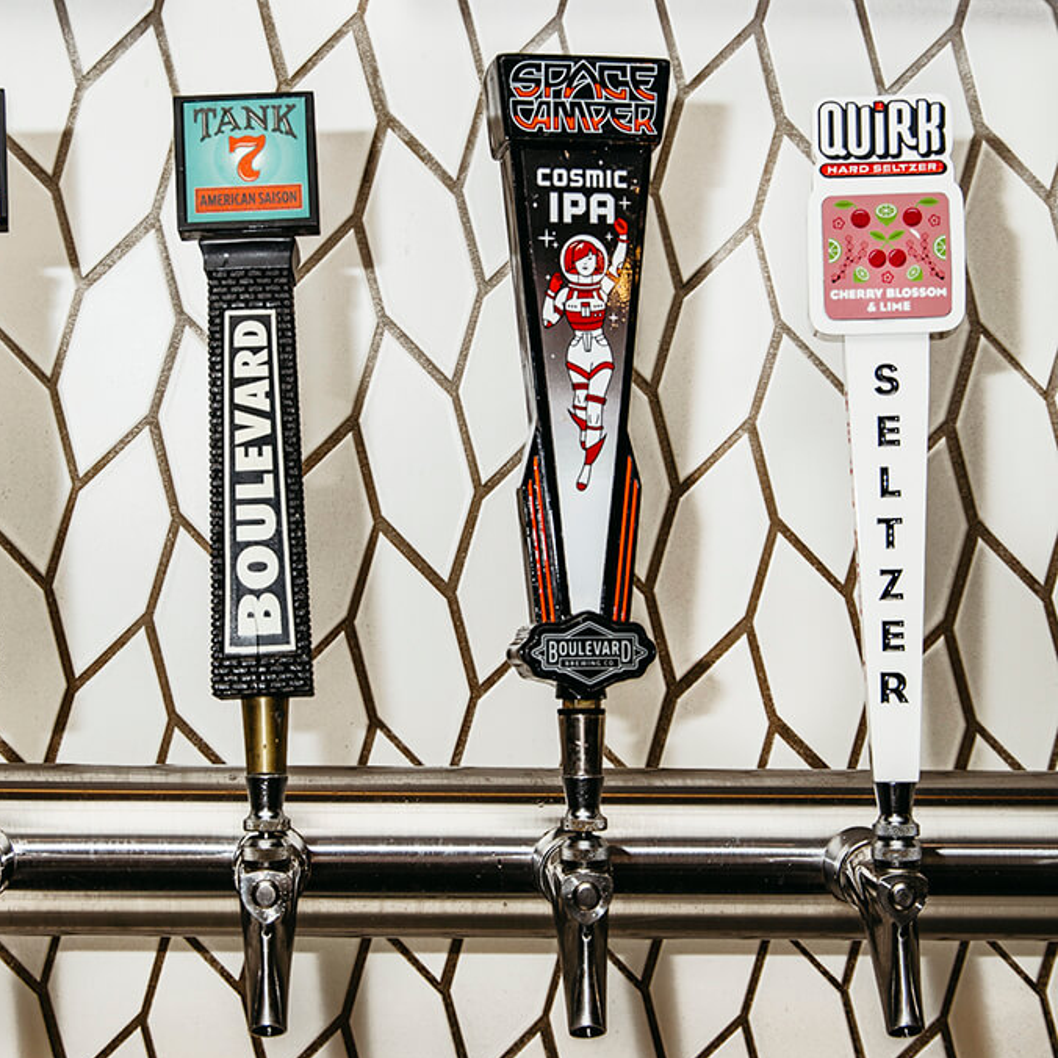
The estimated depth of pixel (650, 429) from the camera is ninety-five centimetres.
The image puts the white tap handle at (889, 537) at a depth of eighty-four centimetres.
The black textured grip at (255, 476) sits eighty-three centimetres from the camera.
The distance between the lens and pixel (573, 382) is eighty-four centimetres.
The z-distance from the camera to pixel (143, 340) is ninety-four centimetres.
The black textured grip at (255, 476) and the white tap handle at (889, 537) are twenty-eight centimetres apart.
